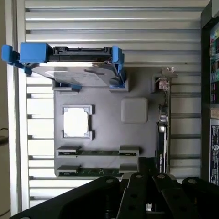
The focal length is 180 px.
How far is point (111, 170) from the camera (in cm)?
33.4
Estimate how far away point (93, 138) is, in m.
0.33
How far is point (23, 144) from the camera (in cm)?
34.3
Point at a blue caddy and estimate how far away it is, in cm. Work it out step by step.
Position in the image: (33, 52)
Edges: (10, 64), (123, 68)
Span in the image = √((123 - 10)² + (68 - 64)²) = 113 px
Physical span ≈ 11.9 cm
Distance = focal length · physical span / span in the image = 180 · 11.9 / 113 = 19.0 cm
